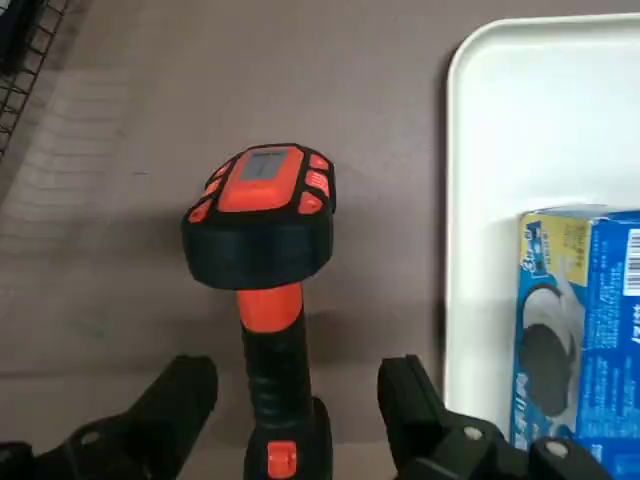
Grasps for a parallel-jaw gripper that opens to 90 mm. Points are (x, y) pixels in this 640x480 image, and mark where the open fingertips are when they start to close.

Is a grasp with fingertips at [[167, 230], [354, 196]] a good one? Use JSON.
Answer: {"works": true}

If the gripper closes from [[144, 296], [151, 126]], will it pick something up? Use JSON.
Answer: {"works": false, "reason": "misses"}

